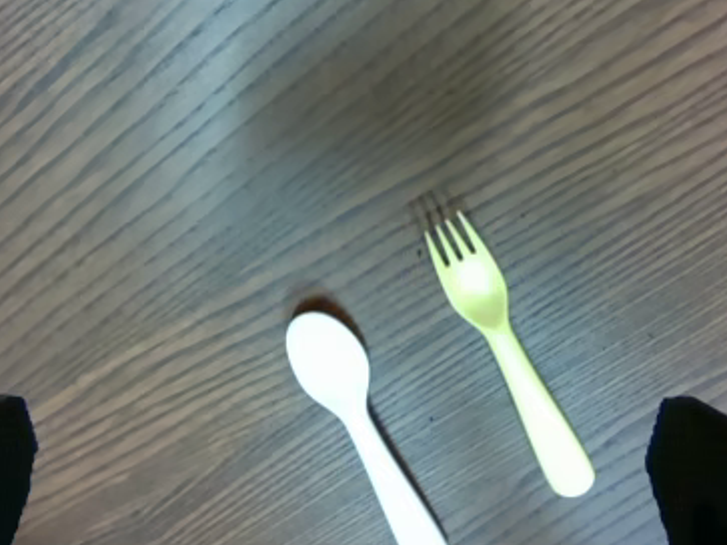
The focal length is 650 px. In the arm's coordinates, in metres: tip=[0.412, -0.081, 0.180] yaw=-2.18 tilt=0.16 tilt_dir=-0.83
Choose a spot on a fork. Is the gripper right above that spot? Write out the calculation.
Fork: at (471, 279)
Going straight down, the gripper lands at: (318, 159)
Error right in the image: about 0.067 m
Error up in the image: about -0.051 m
Image right, in the arm's axes = (cos(yaw), sin(yaw)) = (cos(-2.18), sin(-2.18)) = (-0.572, -0.820)
Image up, in the arm's axes = (-sin(yaw), cos(yaw)) = (0.820, -0.572)
Move = error right * image right + error up * image up = 0.067 * (-0.572, -0.820) + (-0.051) * (0.820, -0.572) = (-0.080, -0.026) m
Goal = tip + move = (0.412, -0.081) + (-0.080, -0.026) = (0.332, -0.107) m
Distance to move = sqrt((-0.080)^2 + (-0.026)^2) = 0.084 m
Lined up (within 0.02 m)? 0.084 >= 0.02, so no
